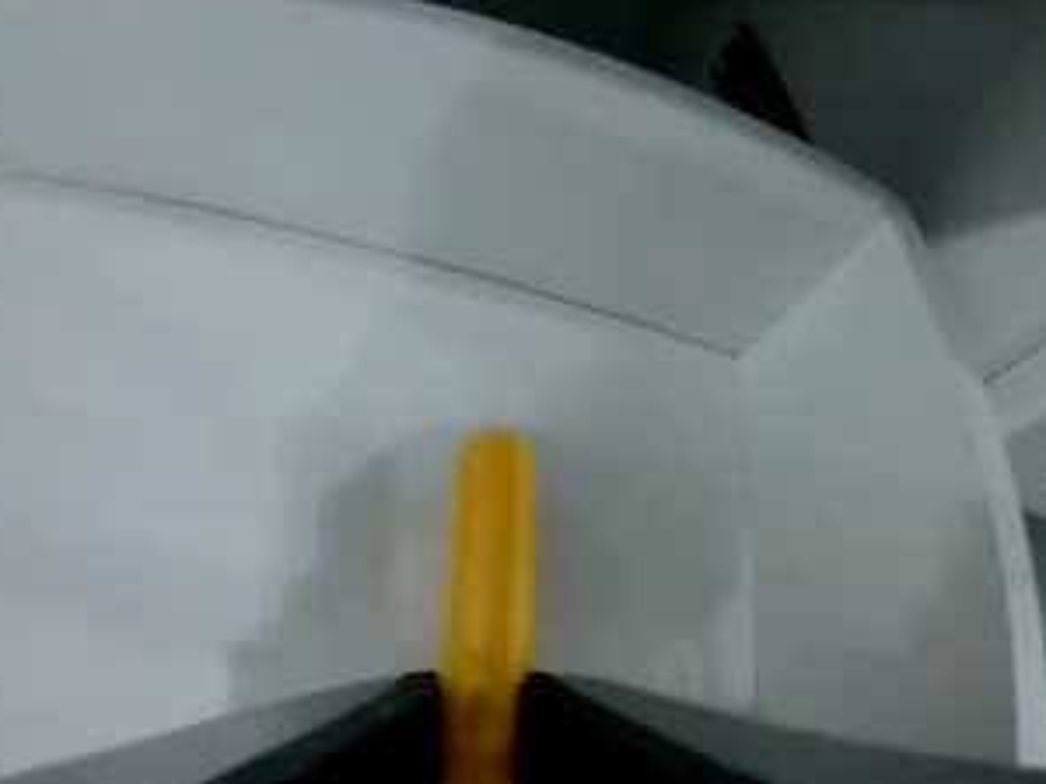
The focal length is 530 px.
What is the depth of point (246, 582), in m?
0.12
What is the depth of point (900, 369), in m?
0.11
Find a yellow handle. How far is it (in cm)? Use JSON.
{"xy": [491, 530], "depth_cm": 11.2}
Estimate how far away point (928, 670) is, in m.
0.09
